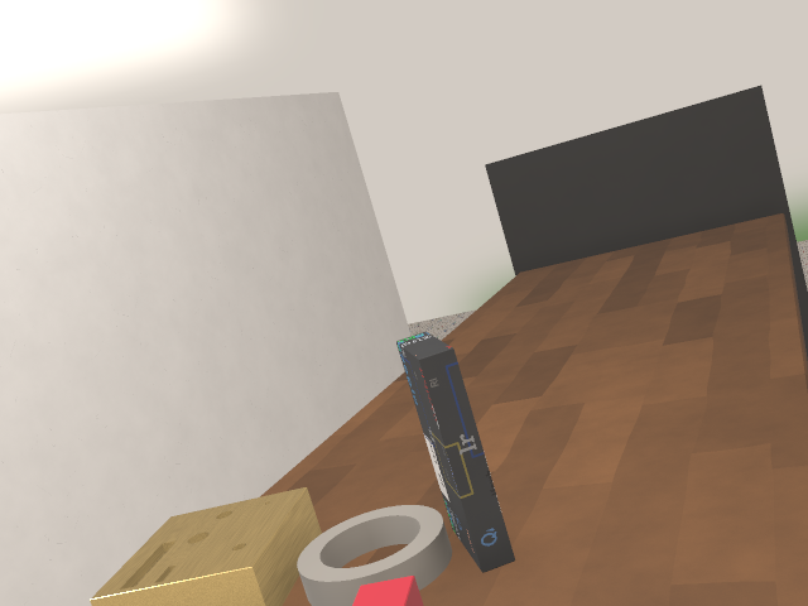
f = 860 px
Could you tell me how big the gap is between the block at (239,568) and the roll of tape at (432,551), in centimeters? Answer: 1.4 cm.
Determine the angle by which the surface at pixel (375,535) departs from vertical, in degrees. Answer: 0 degrees.
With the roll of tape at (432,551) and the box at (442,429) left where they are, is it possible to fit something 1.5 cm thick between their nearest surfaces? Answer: No.
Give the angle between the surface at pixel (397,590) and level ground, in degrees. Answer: 0 degrees.
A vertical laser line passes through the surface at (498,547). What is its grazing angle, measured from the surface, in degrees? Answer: 0 degrees.
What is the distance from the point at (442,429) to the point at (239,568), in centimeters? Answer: 17.3 cm.
